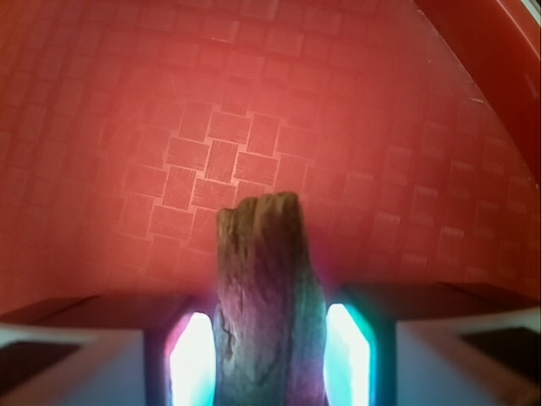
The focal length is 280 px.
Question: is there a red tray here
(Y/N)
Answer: Y.

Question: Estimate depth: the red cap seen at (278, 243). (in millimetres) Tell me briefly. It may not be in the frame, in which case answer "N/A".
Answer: N/A

